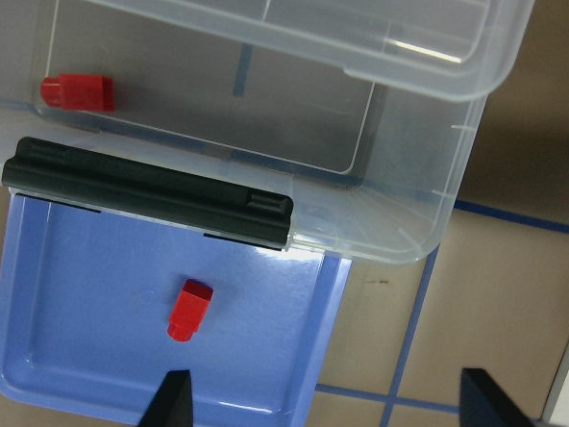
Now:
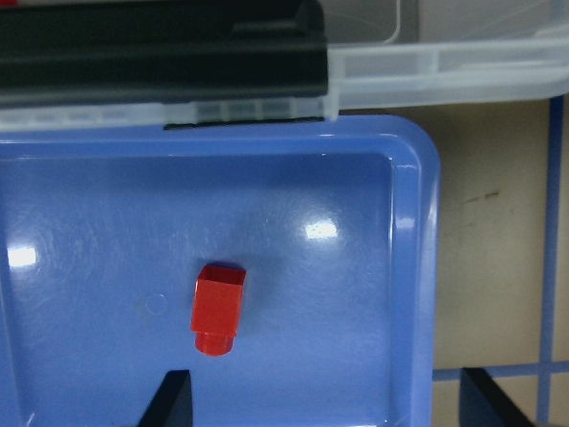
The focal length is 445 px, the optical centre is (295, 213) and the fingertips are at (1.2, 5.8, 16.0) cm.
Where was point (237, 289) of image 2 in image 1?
[206, 303]
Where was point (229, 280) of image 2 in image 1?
[202, 295]
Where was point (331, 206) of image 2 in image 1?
[280, 264]
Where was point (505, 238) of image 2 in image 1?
[385, 311]
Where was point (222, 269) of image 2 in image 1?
[198, 286]
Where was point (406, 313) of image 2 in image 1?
[309, 343]
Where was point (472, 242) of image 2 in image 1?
[364, 308]
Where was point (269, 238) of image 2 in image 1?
[235, 272]
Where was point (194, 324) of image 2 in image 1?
[171, 318]
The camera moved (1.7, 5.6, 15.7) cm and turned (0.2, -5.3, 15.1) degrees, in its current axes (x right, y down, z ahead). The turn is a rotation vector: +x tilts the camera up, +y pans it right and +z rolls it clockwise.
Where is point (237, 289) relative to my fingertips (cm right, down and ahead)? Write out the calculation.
Match in image 1: (206, 303)
Lens distortion: small
With the camera's turn undone = (206, 303) rotated by (-0.2, 5.3, -15.1) degrees = (274, 318)
Shift in x = 274 − 237 = 37 px
Pixels from centre = 274 − 295 = -21 px
Depth = (focal length × move right − pixels from centre × move ahead) / shift = (445 × 1.7 − (-21) × 15.7) / 37 = (756.5 − (-329.7)) / 37 = 1086.2 / 37 = 29.4 cm
Right of the camera = (x − centre x) × depth / focal length = (237 − 295) × 29.4 / 445 = -3.8 cm
Down from the camera = (y − centre y) × depth / focal length = (289 − 213) × 29.4 / 445 = 5.0 cm
Offset = (right, down, depth) − fingertips = (-3.8, 5.0, 29.4) − (1.2, 5.8, 16.0) = (-5.0, -0.8, 13.4) cm
Is that point where the fingertips would close? no
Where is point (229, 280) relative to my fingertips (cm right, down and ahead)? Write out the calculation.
Match in image 1: (202, 295)
Lens distortion: small
With the camera's turn undone = (202, 295) rotated by (-0.2, 5.3, -15.1) degrees = (268, 311)
Shift in x = 268 − 229 = 39 px
Pixels from centre = 268 − 295 = -27 px
Depth = (focal length × move right − pixels from centre × move ahead) / shift = (445 × 1.7 − (-27) × 15.7) / 39 = (756.5 − (-423.9)) / 39 = 1180.4 / 39 = 30.3 cm
Right of the camera = (x − centre x) × depth / focal length = (229 − 295) × 30.3 / 445 = -4.5 cm
Down from the camera = (y − centre y) × depth / focal length = (280 − 213) × 30.3 / 445 = 4.6 cm
Offset = (right, down, depth) − fingertips = (-4.5, 4.6, 30.3) − (1.2, 5.8, 16.0) = (-5.7, -1.2, 14.3) cm
Is that point where the fingertips would close? no
